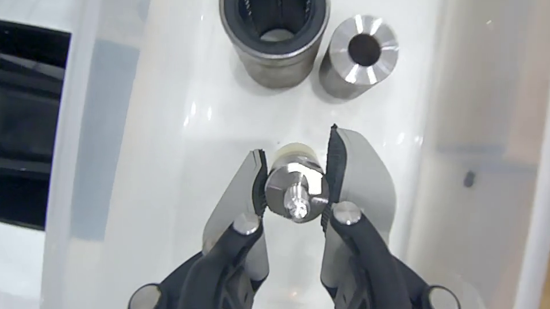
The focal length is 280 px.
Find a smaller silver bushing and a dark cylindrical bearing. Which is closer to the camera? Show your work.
Smaller silver bushing: pixel (360, 57), depth ≈ 15.7 cm
Dark cylindrical bearing: pixel (274, 25), depth ≈ 18.2 cm
Compare the depths: 15.7 < 18.2
Closer: smaller silver bushing
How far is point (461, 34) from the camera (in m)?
0.184
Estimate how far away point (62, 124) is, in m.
0.098
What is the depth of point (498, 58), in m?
0.142
